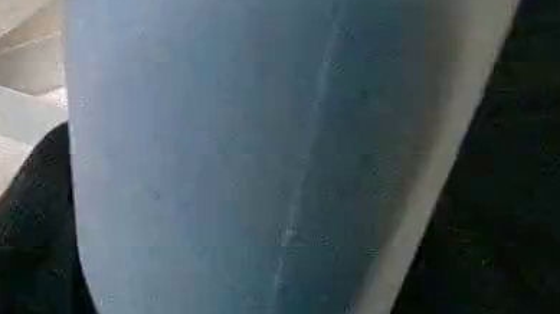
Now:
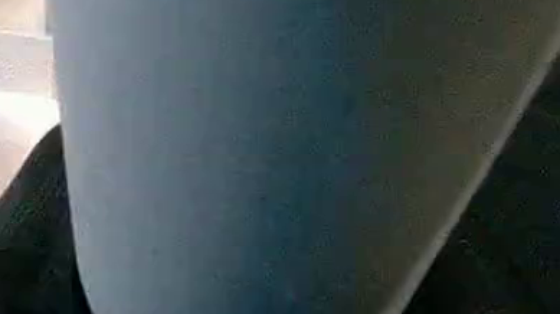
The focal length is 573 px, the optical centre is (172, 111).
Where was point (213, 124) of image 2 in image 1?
out of view
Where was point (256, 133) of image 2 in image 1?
out of view
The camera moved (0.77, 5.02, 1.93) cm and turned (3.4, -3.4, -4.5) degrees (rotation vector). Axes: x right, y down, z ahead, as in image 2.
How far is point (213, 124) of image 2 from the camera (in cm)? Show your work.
Same point in image 1: out of view, so can't triangulate
Depth ≈ 5.0 cm
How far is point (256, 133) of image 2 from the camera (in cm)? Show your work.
Same point in image 1: out of view, so can't triangulate
Depth ≈ 4.9 cm
